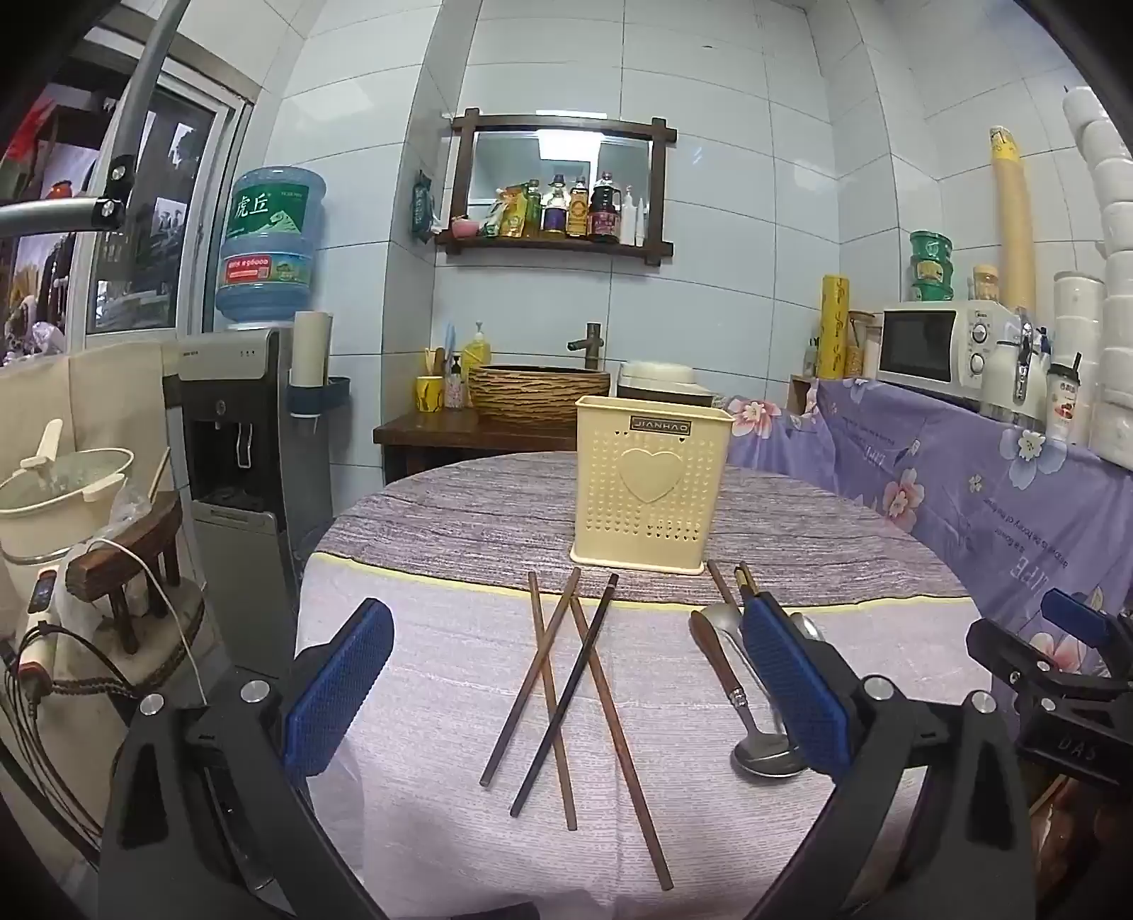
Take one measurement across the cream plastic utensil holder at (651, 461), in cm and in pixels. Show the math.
Physical size ~ 13.0 cm
Opposite edges: (577, 479), (718, 492)
Size in the image = sqrt((718 - 577)**2 + (492 - 479)**2) = 142 px
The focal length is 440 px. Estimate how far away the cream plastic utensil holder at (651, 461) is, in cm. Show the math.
Depth = focal length * physical size / size in the image = 440 * 13.0 / 142 = 40.3 cm
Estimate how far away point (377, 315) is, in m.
0.974
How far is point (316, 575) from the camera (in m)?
0.344
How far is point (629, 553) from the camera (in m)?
0.412
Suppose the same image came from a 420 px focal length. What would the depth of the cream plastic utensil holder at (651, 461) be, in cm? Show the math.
Depth = focal length * physical size / size in the image = 420 * 13.0 / 142 = 38.5 cm
